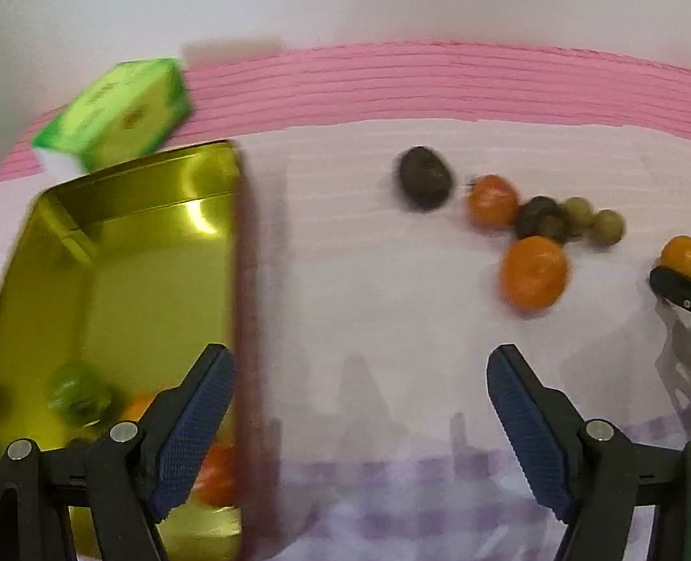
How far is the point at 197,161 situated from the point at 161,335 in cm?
11.4

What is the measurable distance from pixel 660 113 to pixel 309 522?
456 mm

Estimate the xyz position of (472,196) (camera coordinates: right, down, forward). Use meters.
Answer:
(0.076, -0.049, 0.227)

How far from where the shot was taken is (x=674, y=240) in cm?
18.9

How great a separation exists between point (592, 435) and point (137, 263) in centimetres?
27.0

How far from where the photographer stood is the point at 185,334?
22.0 cm

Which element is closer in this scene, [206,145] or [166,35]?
[206,145]

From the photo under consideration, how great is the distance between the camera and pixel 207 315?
8.87 inches

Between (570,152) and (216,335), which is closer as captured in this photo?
(216,335)

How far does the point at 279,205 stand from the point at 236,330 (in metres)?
0.119

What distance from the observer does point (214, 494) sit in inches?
5.96

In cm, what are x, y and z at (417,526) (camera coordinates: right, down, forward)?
(3.1, 11.3, 15.6)

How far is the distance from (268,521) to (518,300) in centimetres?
16.7

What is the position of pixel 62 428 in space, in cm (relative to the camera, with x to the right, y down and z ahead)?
(-17.5, 9.6, 19.0)

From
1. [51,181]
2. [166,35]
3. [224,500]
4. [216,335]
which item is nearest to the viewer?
[224,500]

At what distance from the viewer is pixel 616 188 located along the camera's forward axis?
9.63 inches

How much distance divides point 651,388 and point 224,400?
0.215 m

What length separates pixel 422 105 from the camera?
31.2 cm

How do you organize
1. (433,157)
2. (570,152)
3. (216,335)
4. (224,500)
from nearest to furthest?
(224,500) < (216,335) < (433,157) < (570,152)

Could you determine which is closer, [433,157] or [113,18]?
[433,157]

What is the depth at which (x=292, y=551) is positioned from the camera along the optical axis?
0.507 feet

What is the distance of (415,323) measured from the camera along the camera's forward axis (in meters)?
0.211

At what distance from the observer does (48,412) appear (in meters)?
0.195
